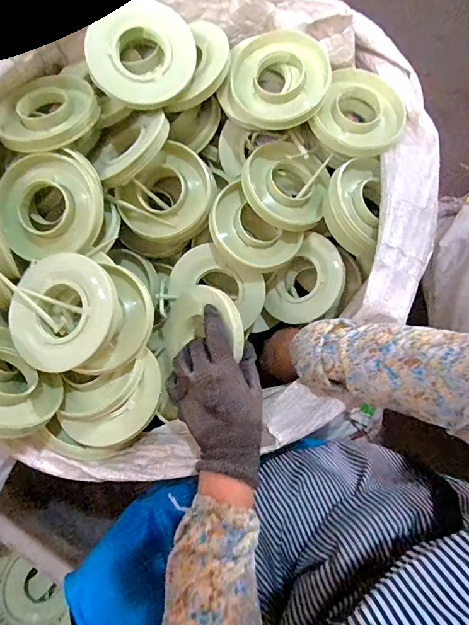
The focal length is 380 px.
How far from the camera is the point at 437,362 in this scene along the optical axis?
0.34 metres

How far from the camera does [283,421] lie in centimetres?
44.1

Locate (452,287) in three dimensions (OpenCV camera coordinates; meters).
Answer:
(0.421, -0.048, 0.740)

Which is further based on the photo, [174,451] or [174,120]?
[174,120]

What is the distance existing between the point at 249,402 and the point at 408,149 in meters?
0.40

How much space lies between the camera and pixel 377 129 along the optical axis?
1.730 feet

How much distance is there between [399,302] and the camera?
46.2 cm

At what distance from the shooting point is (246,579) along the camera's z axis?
0.33 m

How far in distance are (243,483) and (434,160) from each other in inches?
18.35

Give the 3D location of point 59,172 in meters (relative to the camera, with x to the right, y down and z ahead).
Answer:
(-0.212, -0.169, 0.463)

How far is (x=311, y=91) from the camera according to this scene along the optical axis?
1.676 feet

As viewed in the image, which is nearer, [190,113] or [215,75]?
[215,75]

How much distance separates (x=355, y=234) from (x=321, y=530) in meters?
0.36

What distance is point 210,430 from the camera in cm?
38.0

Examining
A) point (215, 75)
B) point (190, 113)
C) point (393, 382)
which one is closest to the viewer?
point (393, 382)

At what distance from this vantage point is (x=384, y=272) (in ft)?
1.52

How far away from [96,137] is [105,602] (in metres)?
0.56

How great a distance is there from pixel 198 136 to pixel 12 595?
83.9 centimetres

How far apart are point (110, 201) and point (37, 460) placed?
33.0 cm

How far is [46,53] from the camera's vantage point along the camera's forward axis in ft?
1.66

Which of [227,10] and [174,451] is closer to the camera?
[174,451]

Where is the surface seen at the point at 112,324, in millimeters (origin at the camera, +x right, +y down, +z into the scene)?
(-134, 13, 419)

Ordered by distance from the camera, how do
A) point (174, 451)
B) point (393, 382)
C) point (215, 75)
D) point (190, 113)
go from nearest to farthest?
point (393, 382) → point (174, 451) → point (215, 75) → point (190, 113)
